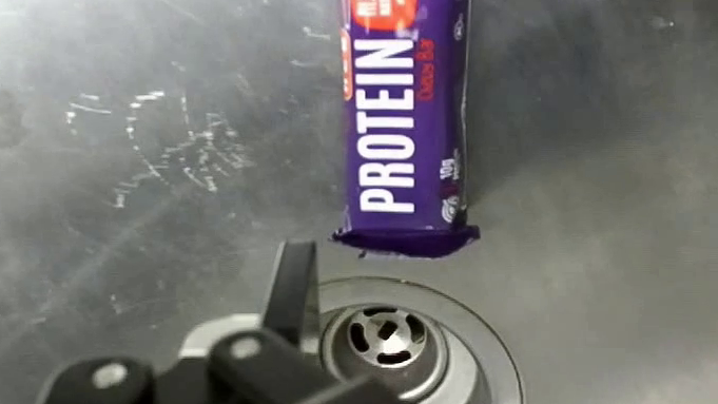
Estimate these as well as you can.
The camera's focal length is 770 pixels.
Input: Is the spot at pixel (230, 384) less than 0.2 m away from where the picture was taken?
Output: yes
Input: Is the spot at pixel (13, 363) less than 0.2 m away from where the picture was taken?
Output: no
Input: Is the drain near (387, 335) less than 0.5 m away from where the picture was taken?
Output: yes
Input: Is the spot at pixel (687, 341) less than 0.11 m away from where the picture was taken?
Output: no
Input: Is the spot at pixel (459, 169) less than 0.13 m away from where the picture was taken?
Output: no
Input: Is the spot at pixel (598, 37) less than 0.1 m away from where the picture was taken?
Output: no
